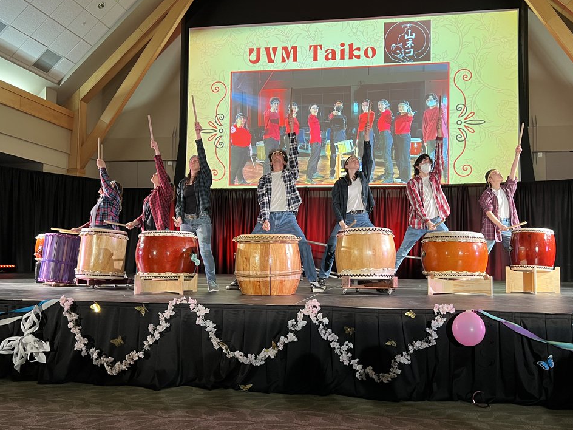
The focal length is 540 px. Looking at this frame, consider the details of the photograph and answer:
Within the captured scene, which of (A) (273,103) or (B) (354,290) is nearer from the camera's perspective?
(B) (354,290)

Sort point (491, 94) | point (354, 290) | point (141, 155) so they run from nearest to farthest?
1. point (354, 290)
2. point (491, 94)
3. point (141, 155)

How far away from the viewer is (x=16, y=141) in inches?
366

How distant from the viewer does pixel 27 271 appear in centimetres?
982

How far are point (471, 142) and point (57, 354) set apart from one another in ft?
23.4

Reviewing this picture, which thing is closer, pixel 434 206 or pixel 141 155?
pixel 434 206

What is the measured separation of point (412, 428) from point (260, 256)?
2.01 meters

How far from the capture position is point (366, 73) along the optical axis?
9.18m

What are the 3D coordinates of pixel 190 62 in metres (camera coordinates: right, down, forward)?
(-1.73, -2.77, 9.99)

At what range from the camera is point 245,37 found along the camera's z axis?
9817 millimetres

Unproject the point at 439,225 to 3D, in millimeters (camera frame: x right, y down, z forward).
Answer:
(1601, 111, 5572)

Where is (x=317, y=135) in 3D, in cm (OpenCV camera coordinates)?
(52, -134, 916)

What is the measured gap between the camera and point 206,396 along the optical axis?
10.9ft

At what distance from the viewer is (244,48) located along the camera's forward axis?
9.77 m

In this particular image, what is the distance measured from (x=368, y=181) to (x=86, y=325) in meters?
3.08

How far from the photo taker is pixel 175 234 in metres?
4.81

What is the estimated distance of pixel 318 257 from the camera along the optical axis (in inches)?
392

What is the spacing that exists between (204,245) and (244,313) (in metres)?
1.80

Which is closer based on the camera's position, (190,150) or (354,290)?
(354,290)

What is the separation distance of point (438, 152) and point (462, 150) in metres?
3.66

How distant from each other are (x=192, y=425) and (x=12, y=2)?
7729mm

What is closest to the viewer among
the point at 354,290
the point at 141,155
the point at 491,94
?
the point at 354,290

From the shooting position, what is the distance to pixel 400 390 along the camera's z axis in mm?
3210
